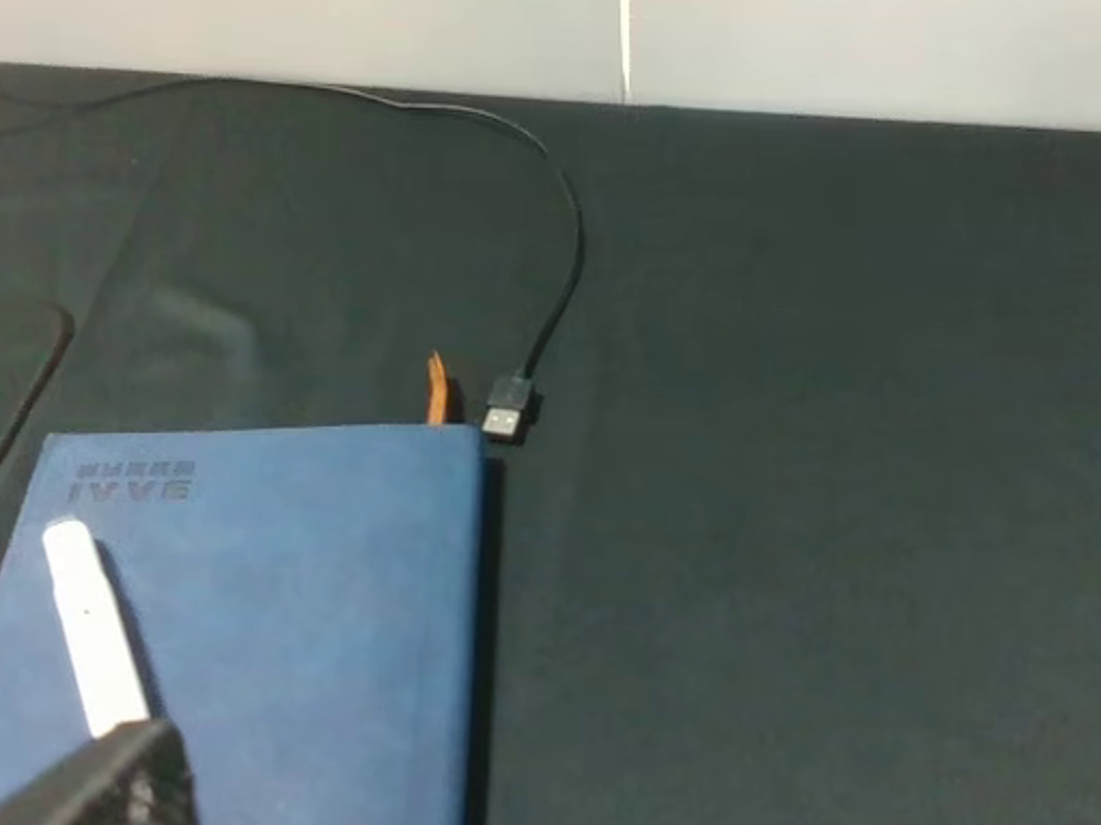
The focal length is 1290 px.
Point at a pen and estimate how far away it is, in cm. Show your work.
Pixel: (93, 619)
Edges: (64, 632), (122, 617)
Apparent size = sqrt((122 - 64)**2 + (632 - 617)**2) = 60 px
Actual size ~ 1.8 cm
Depth = focal length * actual size / apparent size = 1290 * 1.8 / 60 = 38.7 cm
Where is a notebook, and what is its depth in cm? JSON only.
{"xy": [304, 662], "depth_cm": 38.4}
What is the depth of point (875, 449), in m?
0.468
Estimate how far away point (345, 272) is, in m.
0.540
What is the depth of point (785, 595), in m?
0.423
